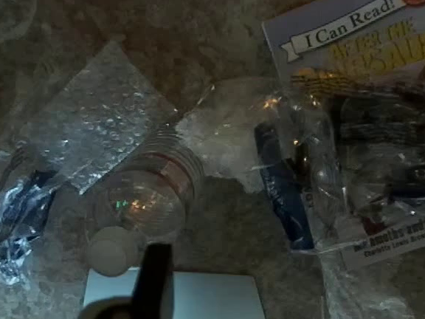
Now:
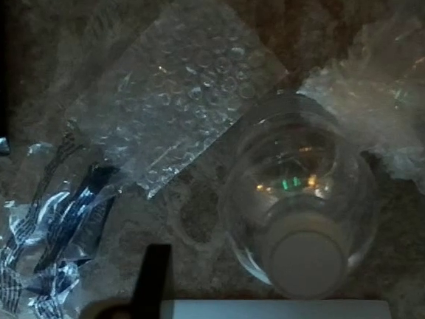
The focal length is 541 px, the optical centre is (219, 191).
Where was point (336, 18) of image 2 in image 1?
[210, 74]
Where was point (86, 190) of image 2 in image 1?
[34, 187]
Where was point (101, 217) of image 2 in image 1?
[46, 205]
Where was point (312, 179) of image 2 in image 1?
[135, 202]
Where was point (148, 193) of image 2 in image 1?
[80, 191]
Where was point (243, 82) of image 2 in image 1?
[144, 116]
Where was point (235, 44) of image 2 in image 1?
[137, 90]
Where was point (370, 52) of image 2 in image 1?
[226, 102]
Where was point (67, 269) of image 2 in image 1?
[21, 242]
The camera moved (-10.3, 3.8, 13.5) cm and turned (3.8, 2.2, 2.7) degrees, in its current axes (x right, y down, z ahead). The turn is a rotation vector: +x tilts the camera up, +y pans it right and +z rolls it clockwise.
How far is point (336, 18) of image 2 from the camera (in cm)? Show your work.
Match in image 1: (210, 74)
Lens distortion: small
Without the rotation = (210, 74) rotated by (-3.8, -2.2, -2.7) degrees = (185, 112)
Parallax in x = 185 − 336 = -151 px
Pixels from centre = 185 − 219 = -34 px
Depth = (focal length × move right − pixels from centre × move ahead) ÷ parallax = (541 × (-10.3) − (-34) × 13.5) ÷ (-151) = (-5572.3 − (-459)) ÷ (-151) = -5113.3 ÷ (-151) = 33.9 cm
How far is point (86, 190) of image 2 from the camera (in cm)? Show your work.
Match in image 1: (34, 187)
Lens distortion: small
Without the rotation = (34, 187) rotated by (-3.8, -2.2, -2.7) degrees = (11, 232)
Parallax in x = 11 − 86 = -75 px
Pixels from centre = 11 − 219 = -208 px
Depth = (focal length × move right − pixels from centre × move ahead) ÷ parallax = (541 × (-10.3) − (-208) × 13.5) ÷ (-75) = (-5572.3 − (-2808)) ÷ (-75) = -2764.3 ÷ (-75) = 36.9 cm
